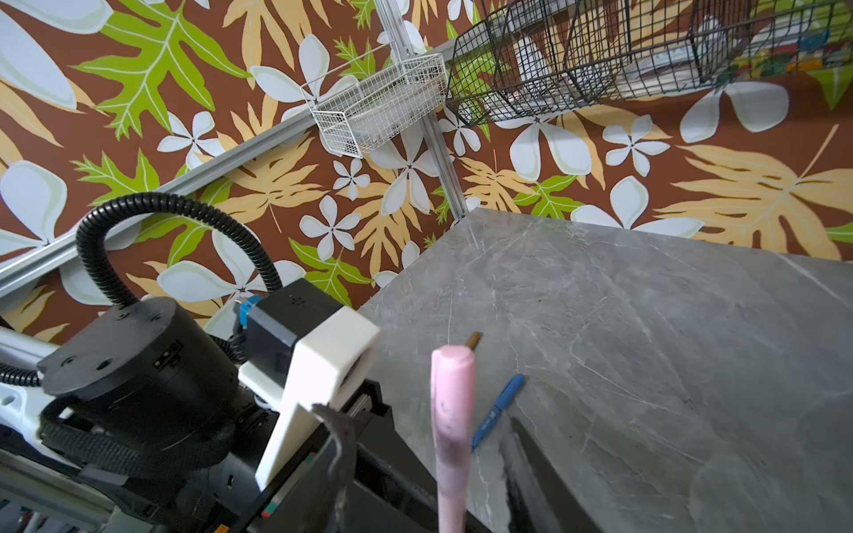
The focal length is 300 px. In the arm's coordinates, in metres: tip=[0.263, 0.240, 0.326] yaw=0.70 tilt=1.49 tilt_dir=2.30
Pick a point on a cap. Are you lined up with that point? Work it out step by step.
Cap: pixel (452, 406)
Spot straight below the gripper: (443, 466)
Offset right in the image ≈ 0.012 m
Offset up in the image ≈ 0.005 m
Image right, in the arm's axes = (cos(yaw), sin(yaw)) = (cos(0.70), sin(0.70)) = (0.765, 0.644)
Image up, in the arm's axes = (-sin(yaw), cos(yaw)) = (-0.644, 0.765)
Move = offset right · image right + offset up · image up = 0.012 · (0.765, 0.644) + 0.005 · (-0.644, 0.765) = (0.006, 0.012) m
Goal = tip + move = (0.263, 0.240) + (0.006, 0.012) = (0.269, 0.252) m
Distance to move = √(0.006² + 0.012²) = 0.013 m
Lined up (within 0.02 m)? 0.013 < 0.02, so yes
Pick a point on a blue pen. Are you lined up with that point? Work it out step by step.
Blue pen: pixel (499, 411)
Spot straight below the gripper: (443, 466)
Offset right in the image ≈ -0.013 m (measured parallel to the ground, though from here the point appears right of the landing spot)
Offset up in the image ≈ 0.198 m
Image right, in the arm's axes = (cos(yaw), sin(yaw)) = (cos(0.70), sin(0.70)) = (0.765, 0.644)
Image up, in the arm's axes = (-sin(yaw), cos(yaw)) = (-0.644, 0.765)
Move = offset right · image right + offset up · image up = -0.013 · (0.765, 0.644) + 0.198 · (-0.644, 0.765) = (-0.137, 0.143) m
Goal = tip + move = (0.263, 0.240) + (-0.137, 0.143) = (0.126, 0.383) m
Distance to move = √((-0.137)² + 0.143²) = 0.198 m
Lined up (within 0.02 m)? 0.198 ≥ 0.02, so no
